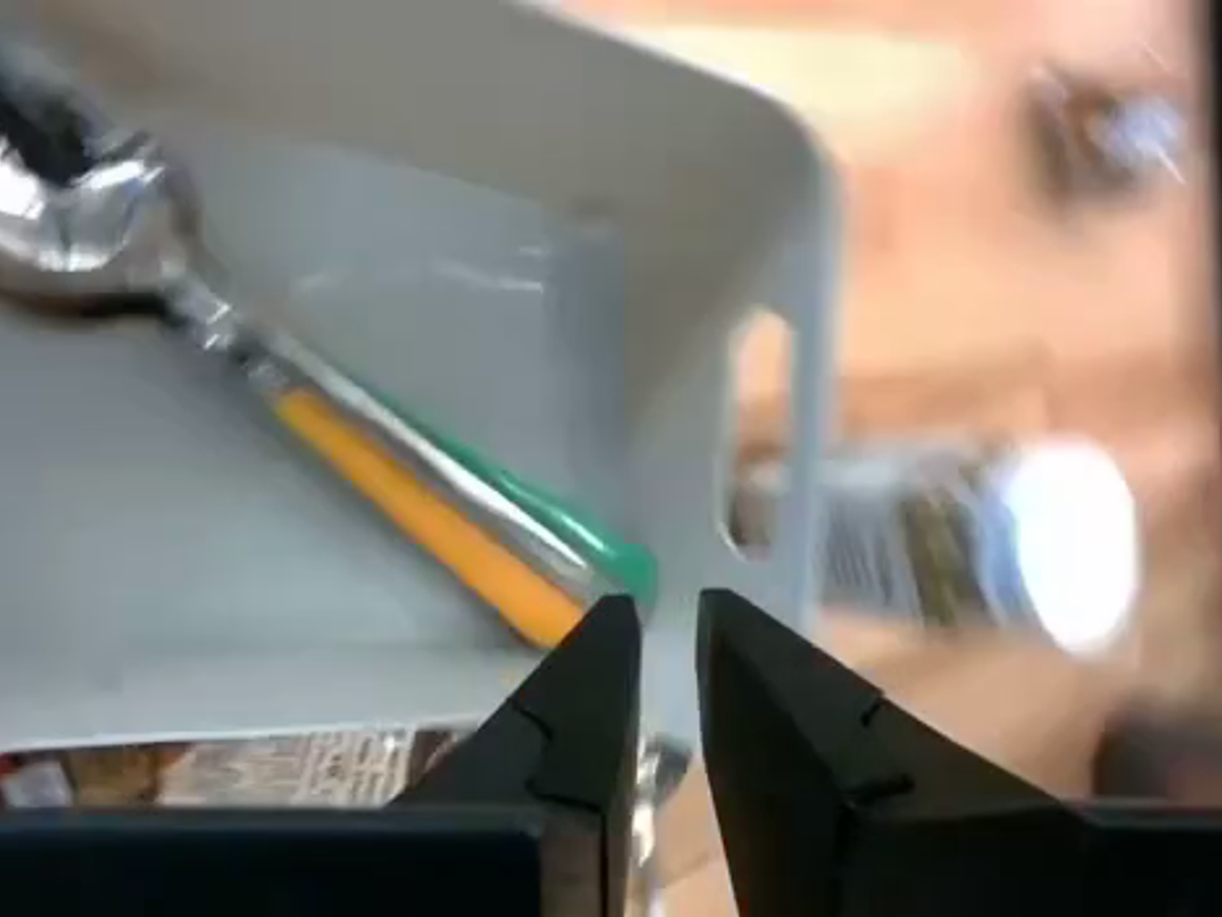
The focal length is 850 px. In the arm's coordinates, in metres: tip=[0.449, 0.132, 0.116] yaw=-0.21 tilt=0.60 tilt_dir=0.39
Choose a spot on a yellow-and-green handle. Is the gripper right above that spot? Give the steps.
Yellow-and-green handle: at (374, 471)
Going straight down, the gripper lands at: (421, 549)
Offset right in the picture ≈ -0.011 m
Offset up in the picture ≈ 0.018 m
Picture right, in the arm's axes = (cos(yaw), sin(yaw)) = (cos(-0.21), sin(-0.21)) = (0.978, -0.208)
Picture up, in the arm's axes = (-sin(yaw), cos(yaw)) = (0.208, 0.978)
Move = offset right · picture right + offset up · picture up = -0.011 · (0.978, -0.208) + 0.018 · (0.208, 0.978) = (-0.007, 0.020) m
New position = tip + move = (0.449, 0.132) + (-0.007, 0.020) = (0.442, 0.152) m
Distance to move = √((-0.007)² + 0.020²) = 0.021 m
Lined up (within 0.02 m)? 0.021 ≥ 0.02, so no
